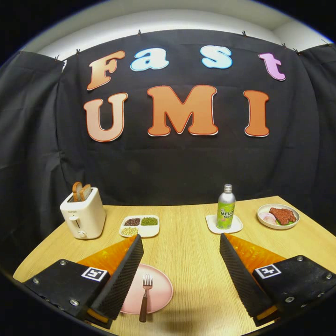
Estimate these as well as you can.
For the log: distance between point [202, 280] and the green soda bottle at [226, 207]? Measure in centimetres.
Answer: 29.2
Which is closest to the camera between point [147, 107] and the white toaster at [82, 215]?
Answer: white toaster at [82, 215]
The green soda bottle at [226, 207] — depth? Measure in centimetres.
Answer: 48.1
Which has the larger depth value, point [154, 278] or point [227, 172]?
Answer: point [227, 172]
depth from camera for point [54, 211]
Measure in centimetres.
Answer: 81.8
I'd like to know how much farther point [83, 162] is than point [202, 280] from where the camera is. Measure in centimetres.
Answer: 64.3
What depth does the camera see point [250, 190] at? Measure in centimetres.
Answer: 81.5
